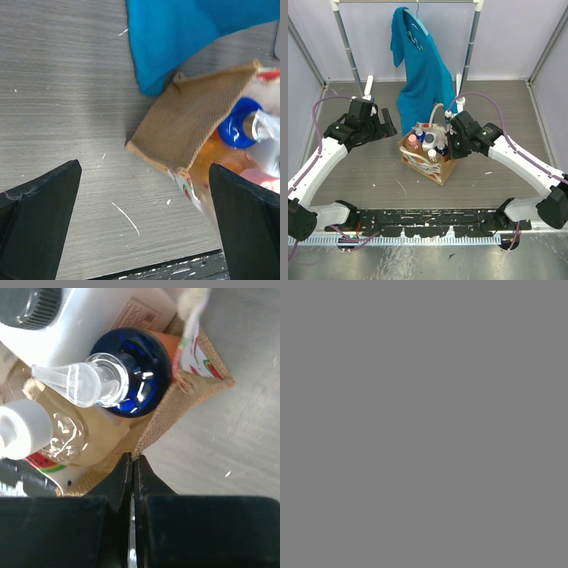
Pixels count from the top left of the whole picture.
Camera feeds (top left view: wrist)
- Euclidean distance, fingertips → the bag at (194, 125)?
A: 10 centimeters
B: 15 centimeters
C: 6 centimeters
- A: 10 centimeters
